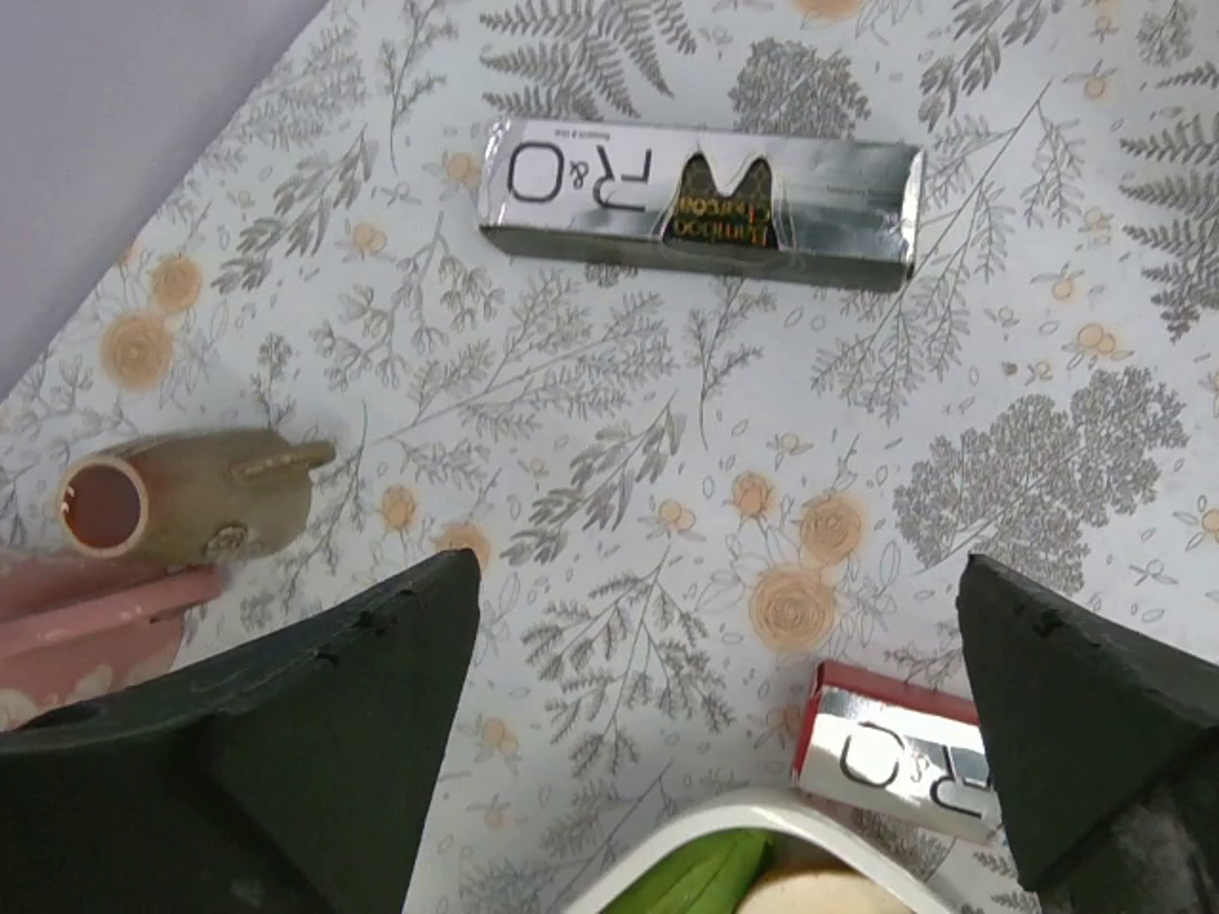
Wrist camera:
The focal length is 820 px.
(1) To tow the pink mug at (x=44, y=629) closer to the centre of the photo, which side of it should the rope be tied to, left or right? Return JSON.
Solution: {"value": "right"}
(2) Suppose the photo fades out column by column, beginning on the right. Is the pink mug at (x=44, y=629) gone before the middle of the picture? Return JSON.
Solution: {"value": "no"}
